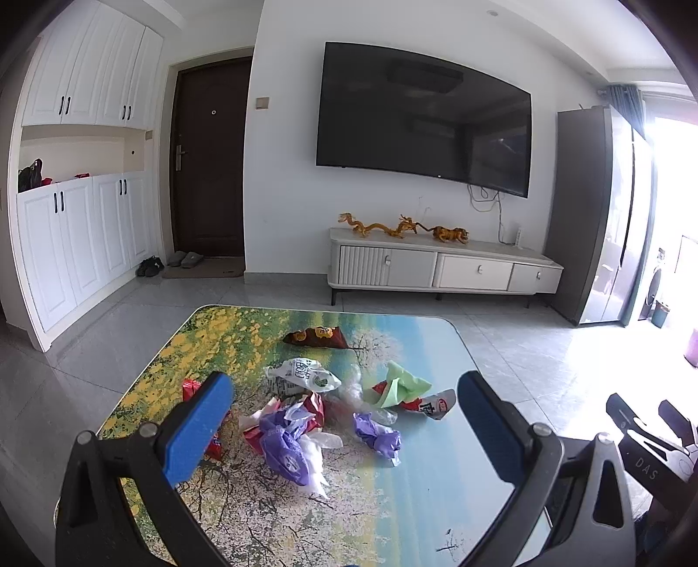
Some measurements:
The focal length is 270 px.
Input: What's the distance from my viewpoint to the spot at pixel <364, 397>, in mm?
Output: 368
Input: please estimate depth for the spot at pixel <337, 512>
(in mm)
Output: 206
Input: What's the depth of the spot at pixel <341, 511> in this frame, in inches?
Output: 8.2
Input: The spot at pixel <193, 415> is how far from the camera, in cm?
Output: 7.1
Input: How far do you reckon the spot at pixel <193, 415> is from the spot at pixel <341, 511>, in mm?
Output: 233
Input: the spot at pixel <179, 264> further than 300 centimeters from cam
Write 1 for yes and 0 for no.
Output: 0
